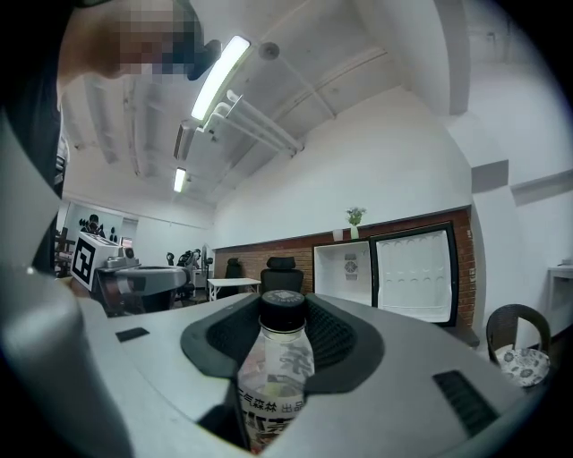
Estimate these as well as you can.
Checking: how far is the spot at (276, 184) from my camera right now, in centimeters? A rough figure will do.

It's about 230 cm away.

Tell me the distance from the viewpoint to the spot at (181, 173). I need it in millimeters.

Approximately 2504 mm.

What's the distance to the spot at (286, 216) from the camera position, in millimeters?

Depth: 1980 mm.

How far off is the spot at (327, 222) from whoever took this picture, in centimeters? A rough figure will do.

150 cm, roughly.

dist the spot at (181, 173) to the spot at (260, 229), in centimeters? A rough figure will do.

~231 cm

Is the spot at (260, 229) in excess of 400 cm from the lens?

No

